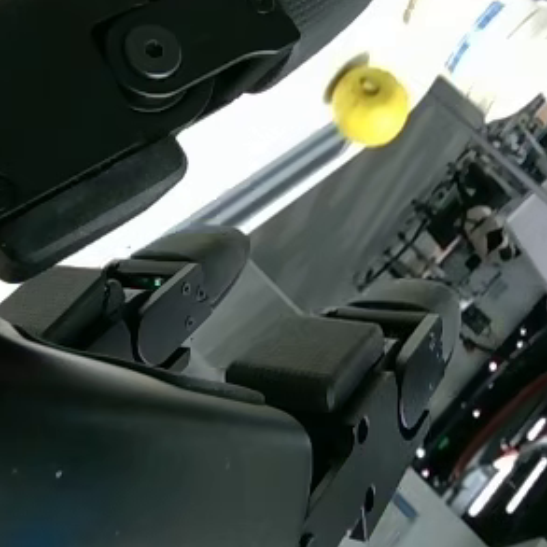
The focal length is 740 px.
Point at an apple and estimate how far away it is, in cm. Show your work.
Pixel: (370, 101)
Edge pixels: (340, 133), (395, 77)
Apparent size = √((395 − 340)² + (133 − 77)²) = 78 px
Real size ≈ 5.5 cm
Distance from the camera = focal length × real size / apparent size = 740 × 5.5 / 78 = 52.2 cm
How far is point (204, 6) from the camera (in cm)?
8.7
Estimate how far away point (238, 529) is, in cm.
8.1
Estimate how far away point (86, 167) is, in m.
0.080
